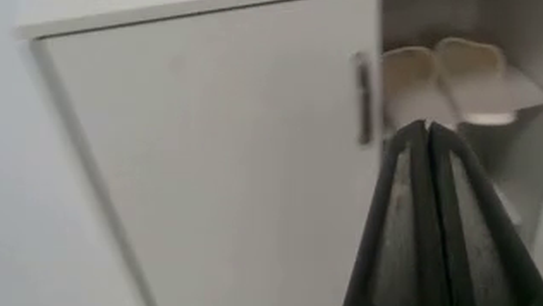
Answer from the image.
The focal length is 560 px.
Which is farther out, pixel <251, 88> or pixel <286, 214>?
Pixel <286, 214> is the farther one.
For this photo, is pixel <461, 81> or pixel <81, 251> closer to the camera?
The closer one is pixel <461, 81>.
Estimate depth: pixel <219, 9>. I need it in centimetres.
Looks like 39.2cm.
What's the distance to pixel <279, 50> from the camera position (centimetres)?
41.7cm or so.
